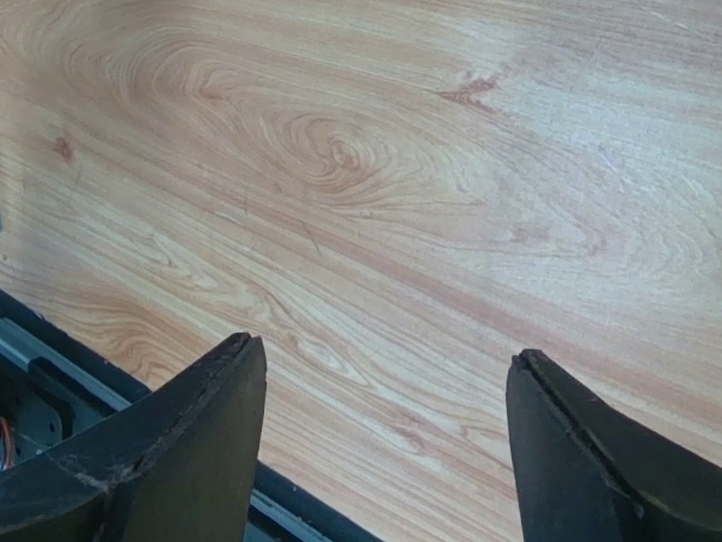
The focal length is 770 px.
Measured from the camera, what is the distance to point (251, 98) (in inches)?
13.39

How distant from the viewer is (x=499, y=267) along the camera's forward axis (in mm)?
282

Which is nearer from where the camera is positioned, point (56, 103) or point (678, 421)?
point (678, 421)

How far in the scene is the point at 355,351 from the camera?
33.5cm

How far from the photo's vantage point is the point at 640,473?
0.265 ft

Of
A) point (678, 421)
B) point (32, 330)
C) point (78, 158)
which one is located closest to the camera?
point (678, 421)

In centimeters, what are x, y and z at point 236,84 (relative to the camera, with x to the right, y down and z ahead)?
(-5.5, -8.3, 34.3)

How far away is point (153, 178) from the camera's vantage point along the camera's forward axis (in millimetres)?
394

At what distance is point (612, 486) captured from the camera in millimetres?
77

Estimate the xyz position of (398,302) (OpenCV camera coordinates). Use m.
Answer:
(0.016, 0.013, 0.314)

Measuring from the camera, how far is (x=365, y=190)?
0.31m

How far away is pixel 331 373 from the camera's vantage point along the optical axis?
347 millimetres

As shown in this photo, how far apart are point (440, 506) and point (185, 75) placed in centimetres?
22.6

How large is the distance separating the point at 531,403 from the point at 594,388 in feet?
0.54

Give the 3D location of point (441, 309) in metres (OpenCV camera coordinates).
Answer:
(0.032, 0.015, 0.302)

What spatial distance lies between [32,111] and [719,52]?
0.37 m

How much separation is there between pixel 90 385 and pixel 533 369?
412 mm

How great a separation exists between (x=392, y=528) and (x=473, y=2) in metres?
0.22

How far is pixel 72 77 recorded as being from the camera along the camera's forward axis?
419 millimetres

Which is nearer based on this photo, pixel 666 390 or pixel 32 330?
pixel 666 390

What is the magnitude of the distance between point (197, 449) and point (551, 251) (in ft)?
0.62

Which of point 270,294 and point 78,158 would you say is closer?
point 270,294

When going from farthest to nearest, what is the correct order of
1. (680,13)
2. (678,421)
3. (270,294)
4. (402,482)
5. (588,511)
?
(270,294), (402,482), (678,421), (680,13), (588,511)
